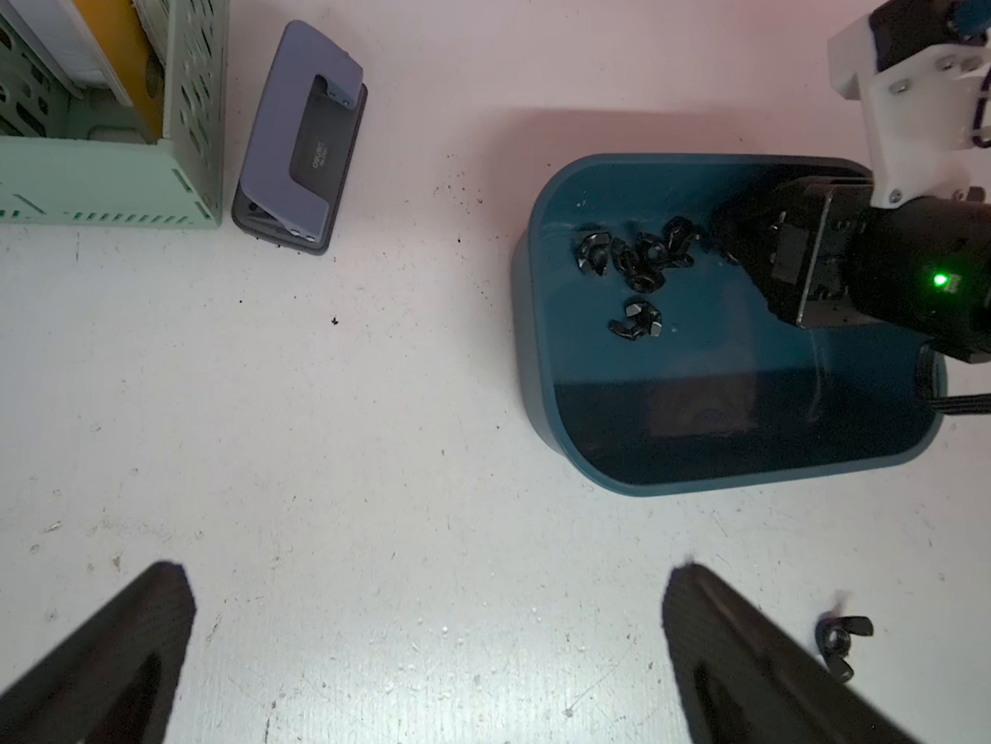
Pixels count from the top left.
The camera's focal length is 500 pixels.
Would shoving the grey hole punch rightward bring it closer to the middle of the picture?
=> yes
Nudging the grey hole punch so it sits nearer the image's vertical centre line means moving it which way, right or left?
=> right
